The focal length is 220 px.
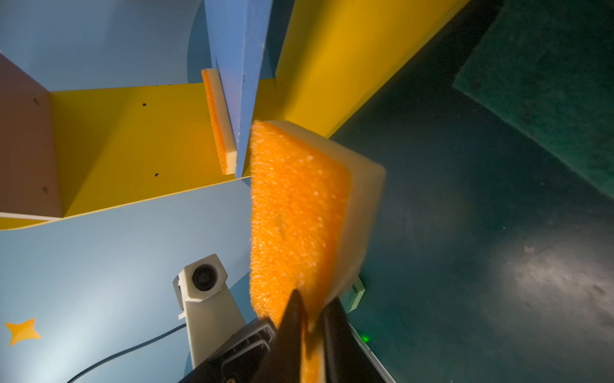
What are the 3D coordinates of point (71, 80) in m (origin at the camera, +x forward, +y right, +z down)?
(0.448, -0.496, -0.182)

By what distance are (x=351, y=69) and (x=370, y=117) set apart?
0.185 feet

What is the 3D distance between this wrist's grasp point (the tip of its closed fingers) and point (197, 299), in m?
0.127

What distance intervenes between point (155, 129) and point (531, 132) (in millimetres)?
491

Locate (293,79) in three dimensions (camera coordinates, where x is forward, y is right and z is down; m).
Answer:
(0.404, -0.030, -0.167)

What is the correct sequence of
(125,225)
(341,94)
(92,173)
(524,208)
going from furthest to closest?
(125,225), (92,173), (341,94), (524,208)

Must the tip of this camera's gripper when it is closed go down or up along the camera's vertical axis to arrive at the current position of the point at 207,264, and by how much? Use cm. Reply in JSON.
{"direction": "down", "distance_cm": 2.5}

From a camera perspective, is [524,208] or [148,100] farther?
[148,100]

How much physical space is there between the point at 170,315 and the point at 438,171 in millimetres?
709

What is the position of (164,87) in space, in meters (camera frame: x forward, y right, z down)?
(0.418, -0.282, -0.158)

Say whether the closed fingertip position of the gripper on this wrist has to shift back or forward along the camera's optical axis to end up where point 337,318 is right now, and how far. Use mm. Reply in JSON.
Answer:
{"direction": "back", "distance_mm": 21}

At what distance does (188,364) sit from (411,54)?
0.840m

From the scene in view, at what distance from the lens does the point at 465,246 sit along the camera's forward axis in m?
0.177

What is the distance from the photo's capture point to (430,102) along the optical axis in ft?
0.589

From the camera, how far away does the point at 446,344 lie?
215 millimetres

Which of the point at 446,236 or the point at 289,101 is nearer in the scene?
the point at 446,236

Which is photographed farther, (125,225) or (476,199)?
(125,225)

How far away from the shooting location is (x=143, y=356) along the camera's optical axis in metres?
0.555

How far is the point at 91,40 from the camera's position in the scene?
1.488 feet

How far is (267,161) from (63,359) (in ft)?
2.566

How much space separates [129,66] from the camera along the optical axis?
1.583 feet

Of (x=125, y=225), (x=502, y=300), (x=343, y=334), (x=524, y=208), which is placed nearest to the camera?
(x=343, y=334)

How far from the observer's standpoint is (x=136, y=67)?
48.8 cm

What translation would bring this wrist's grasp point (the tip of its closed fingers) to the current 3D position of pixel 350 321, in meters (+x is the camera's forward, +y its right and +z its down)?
(0.317, 0.080, 0.213)

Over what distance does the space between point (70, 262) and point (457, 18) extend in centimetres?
76.8

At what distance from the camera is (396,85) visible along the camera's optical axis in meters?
0.208

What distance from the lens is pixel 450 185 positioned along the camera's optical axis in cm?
17.8
